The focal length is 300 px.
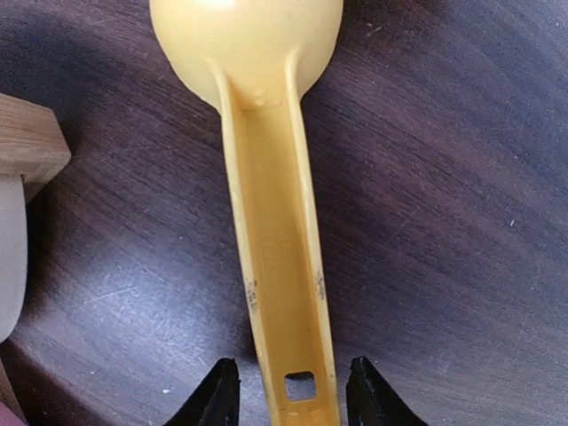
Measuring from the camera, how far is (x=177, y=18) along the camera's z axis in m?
0.064

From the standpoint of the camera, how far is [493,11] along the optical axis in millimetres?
97

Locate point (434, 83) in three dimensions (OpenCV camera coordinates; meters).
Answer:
(0.056, -0.048, 0.099)

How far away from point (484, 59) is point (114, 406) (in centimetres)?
22.7

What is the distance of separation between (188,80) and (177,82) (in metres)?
0.016

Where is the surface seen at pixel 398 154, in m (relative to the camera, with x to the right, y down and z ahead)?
(0.038, -0.020, 0.100)

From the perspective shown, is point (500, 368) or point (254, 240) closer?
point (254, 240)

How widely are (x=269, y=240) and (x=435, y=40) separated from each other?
101mm

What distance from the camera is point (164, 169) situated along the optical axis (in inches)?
3.81

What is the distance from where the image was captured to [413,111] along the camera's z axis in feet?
0.326

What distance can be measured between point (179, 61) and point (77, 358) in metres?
0.129

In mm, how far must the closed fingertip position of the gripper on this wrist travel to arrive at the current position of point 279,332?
15

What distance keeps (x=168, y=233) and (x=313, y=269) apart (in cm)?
5.3

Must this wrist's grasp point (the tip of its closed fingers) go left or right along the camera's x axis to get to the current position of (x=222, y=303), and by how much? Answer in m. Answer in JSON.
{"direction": "left", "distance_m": 0.025}

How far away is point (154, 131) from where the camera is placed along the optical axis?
9.6 cm

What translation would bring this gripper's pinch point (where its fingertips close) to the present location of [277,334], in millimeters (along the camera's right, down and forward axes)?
(-5, -14, 2)

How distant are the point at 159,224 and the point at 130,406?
0.289ft

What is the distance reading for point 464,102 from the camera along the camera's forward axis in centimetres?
10.0

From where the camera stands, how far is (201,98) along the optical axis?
0.296 feet

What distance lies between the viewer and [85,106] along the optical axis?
0.093 meters

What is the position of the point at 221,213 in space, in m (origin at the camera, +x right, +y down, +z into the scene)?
(-0.022, 0.001, 0.099)

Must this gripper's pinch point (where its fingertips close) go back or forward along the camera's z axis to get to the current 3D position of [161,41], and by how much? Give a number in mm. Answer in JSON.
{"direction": "back", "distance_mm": 19}

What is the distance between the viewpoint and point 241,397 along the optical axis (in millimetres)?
105
